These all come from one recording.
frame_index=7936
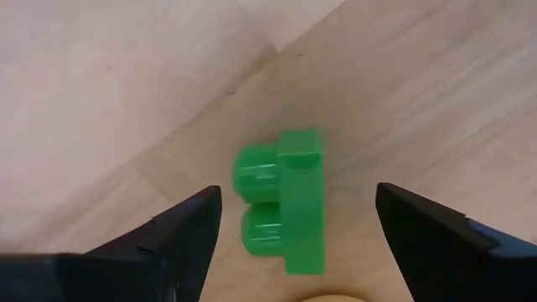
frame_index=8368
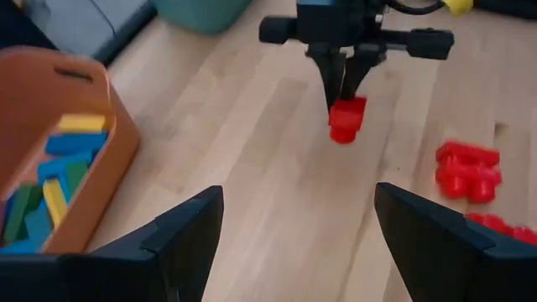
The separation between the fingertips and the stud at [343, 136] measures 0.193 m.
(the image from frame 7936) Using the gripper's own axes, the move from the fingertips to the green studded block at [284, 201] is 0.004 m to the left, 0.002 m down and 0.003 m forward.
